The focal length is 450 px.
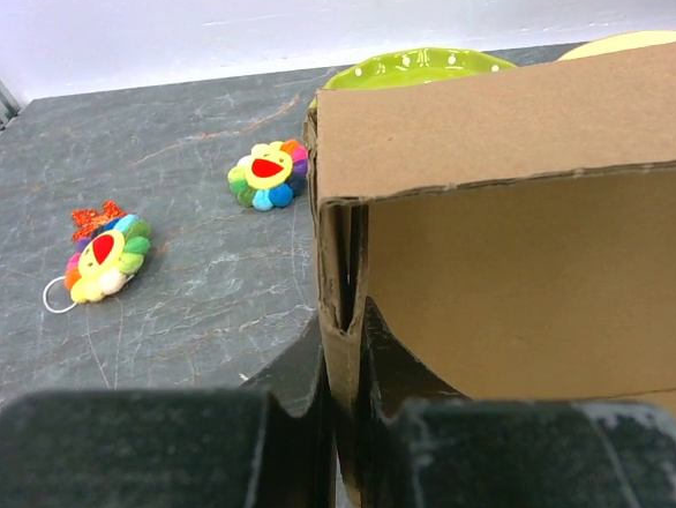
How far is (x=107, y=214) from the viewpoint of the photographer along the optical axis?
376mm

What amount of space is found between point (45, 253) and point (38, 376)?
0.12 metres

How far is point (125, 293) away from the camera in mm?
324

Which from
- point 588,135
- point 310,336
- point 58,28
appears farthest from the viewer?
point 58,28

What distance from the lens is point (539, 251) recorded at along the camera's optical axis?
152mm

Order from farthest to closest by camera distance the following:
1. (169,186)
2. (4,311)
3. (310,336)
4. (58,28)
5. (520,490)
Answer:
(58,28)
(169,186)
(4,311)
(310,336)
(520,490)

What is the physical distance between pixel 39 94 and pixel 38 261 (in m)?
0.33

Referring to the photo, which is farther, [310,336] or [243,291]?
[243,291]

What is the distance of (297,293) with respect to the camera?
0.30 m

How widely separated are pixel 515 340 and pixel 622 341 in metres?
0.05

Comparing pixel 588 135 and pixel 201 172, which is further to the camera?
pixel 201 172

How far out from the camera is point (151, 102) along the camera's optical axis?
51.1cm

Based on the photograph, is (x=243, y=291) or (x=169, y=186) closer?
(x=243, y=291)

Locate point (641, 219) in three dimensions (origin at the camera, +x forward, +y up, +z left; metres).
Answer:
(0.146, 0.011, -0.102)

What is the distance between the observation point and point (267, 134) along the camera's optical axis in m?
0.43

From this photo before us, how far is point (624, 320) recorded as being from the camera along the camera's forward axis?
0.17 m

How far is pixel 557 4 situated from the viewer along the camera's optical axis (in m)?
0.46

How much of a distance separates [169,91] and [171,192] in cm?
18.8

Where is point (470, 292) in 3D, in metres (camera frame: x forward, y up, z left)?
(0.159, -0.014, -0.047)

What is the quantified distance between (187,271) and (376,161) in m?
0.28

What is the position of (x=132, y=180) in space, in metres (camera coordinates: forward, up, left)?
(0.415, 0.066, 0.186)

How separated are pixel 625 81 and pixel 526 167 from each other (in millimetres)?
39

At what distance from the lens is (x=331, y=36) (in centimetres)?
50.0
